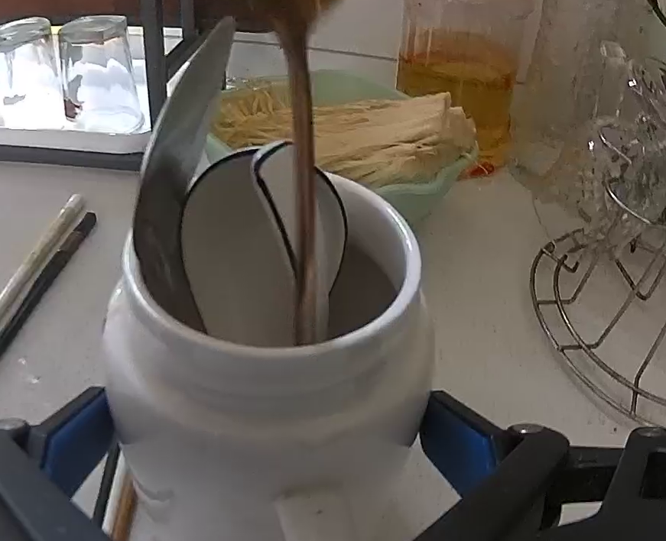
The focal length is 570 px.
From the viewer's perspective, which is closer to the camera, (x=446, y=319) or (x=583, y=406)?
(x=583, y=406)

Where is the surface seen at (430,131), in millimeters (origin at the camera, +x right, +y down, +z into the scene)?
(49, -67, 267)

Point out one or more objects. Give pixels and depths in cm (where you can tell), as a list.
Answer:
- white jar (268, 387): 9.3 cm
- wooden spoon (301, 97)

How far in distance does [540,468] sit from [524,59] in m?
0.375

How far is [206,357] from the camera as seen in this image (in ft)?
0.297

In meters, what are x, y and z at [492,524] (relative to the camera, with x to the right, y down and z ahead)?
(0.021, 0.033, 0.066)

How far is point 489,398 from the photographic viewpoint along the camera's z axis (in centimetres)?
25.7

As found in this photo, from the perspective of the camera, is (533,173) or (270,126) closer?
(270,126)

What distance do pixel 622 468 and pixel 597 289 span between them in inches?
10.77

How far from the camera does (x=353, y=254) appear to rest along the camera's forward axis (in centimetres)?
13.3

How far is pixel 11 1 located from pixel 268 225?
413 millimetres

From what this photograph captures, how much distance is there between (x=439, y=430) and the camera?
0.117 m

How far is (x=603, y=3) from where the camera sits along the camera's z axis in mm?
350

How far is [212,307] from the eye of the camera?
11.2cm

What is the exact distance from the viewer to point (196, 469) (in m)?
0.100

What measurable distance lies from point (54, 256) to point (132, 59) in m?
0.193

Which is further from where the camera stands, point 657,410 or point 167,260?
point 657,410

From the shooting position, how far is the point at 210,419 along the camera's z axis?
9.5 cm
